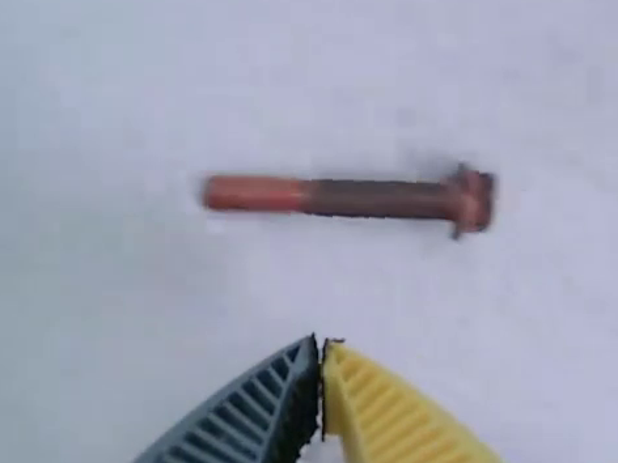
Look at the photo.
Estimate depth: the surface at x=249, y=88.
(A) 40 mm
(B) 79 mm
(C) 158 mm
(C) 158 mm
What's the distance to the lone copper bolt at x=347, y=195 from the camera position?
(A) 165 mm
(B) 238 mm
(A) 165 mm
Which is the far one, the surface at x=265, y=84 or the surface at x=111, y=292?
(A) the surface at x=265, y=84
(B) the surface at x=111, y=292
(B) the surface at x=111, y=292
Does the surface at x=15, y=45 appear closer to the camera than the surface at x=351, y=294 in this picture?
(A) No
(B) Yes
(B) Yes
Depth comparison between the surface at x=242, y=298 and the surface at x=504, y=98: which is farther?
(A) the surface at x=242, y=298
(B) the surface at x=504, y=98
(A) the surface at x=242, y=298
What's the as-the-crow-flies distance from the lone copper bolt at x=347, y=195 to the surface at x=249, y=88?
(A) 39 mm
(B) 84 mm
(A) 39 mm
